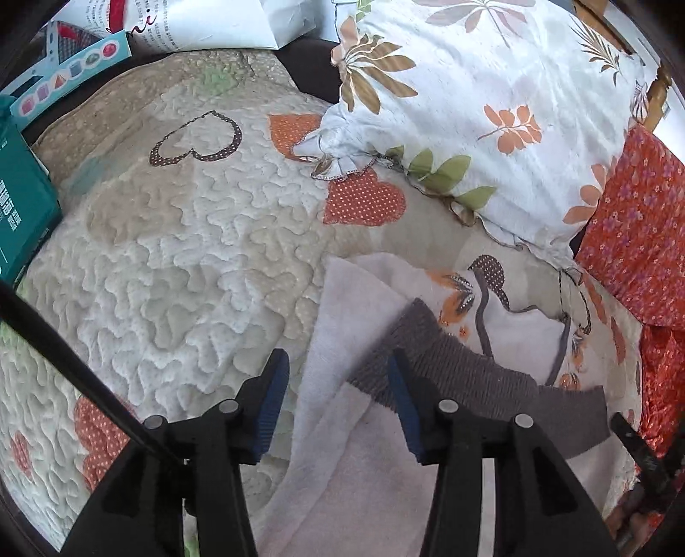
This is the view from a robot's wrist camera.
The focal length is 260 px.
Say the depth of the floral pillow at (492, 107).
=> The camera is 8.1in from the floral pillow at (492, 107).
camera distance: the spot at pixel (500, 428) less than the heart-patterned quilt at (192, 256)? (Y/N)
=> Y
Which sits further from the lens, the spot at pixel (430, 328) or the spot at pixel (217, 97)?
=> The spot at pixel (217, 97) is more distant.
Could you estimate how far the spot at pixel (378, 190) is from the camera?
=> Depth: 10.4in.
